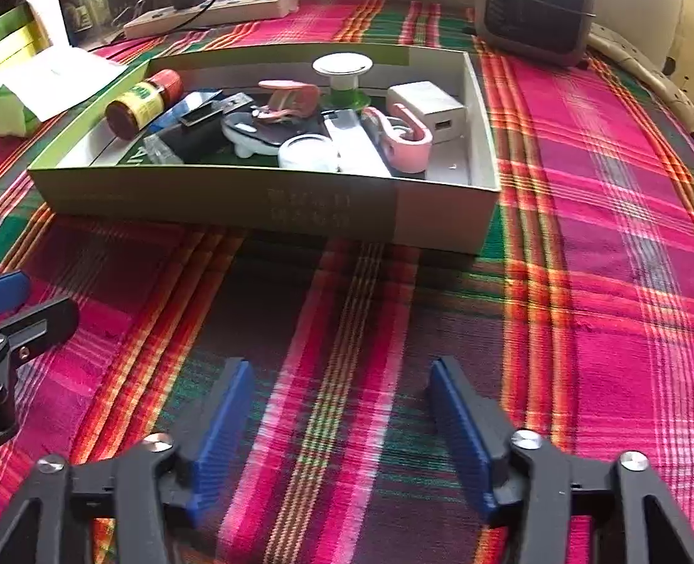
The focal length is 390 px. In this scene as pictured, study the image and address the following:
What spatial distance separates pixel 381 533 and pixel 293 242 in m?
0.120

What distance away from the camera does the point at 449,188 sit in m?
0.132

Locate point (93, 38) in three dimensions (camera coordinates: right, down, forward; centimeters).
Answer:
(-45.4, -43.4, 47.8)

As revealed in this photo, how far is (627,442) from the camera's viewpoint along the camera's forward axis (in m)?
0.105

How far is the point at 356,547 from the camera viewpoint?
0.312 ft

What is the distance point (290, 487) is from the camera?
0.107 meters

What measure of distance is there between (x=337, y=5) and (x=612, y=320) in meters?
0.501

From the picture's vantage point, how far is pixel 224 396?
0.096 meters

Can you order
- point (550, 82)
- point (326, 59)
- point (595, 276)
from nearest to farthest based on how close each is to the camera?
point (595, 276)
point (326, 59)
point (550, 82)

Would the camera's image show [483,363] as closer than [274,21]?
Yes

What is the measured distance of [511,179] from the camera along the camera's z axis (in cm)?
18.9

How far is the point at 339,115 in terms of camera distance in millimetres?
207

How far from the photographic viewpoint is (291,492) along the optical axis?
10.6 cm

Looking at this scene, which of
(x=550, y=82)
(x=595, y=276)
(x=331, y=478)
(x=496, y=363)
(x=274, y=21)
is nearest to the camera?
(x=331, y=478)

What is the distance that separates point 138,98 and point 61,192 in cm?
8.5

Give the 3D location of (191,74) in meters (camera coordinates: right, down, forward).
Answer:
(-0.119, -0.159, 0.249)

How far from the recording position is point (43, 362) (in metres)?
0.130

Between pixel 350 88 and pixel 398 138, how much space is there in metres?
0.064

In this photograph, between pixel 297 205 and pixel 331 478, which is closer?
pixel 331 478

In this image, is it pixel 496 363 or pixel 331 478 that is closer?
pixel 331 478

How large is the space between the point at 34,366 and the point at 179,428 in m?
0.112

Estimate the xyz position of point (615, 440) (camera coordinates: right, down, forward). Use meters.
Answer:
(0.097, 0.058, 0.106)

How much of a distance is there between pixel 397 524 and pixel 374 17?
475 millimetres
